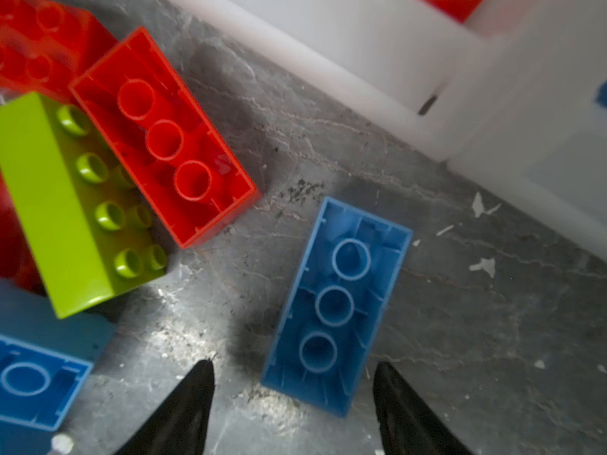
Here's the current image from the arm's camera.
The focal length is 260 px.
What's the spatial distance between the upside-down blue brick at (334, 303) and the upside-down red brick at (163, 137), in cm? 8.2 cm
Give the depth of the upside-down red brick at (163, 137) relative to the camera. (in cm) 8.8 cm
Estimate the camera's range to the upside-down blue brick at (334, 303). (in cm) 9.2 cm
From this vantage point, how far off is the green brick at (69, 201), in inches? 3.0 in
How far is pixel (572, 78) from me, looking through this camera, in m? 0.058 m
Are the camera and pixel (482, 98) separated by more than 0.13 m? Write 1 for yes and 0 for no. 0
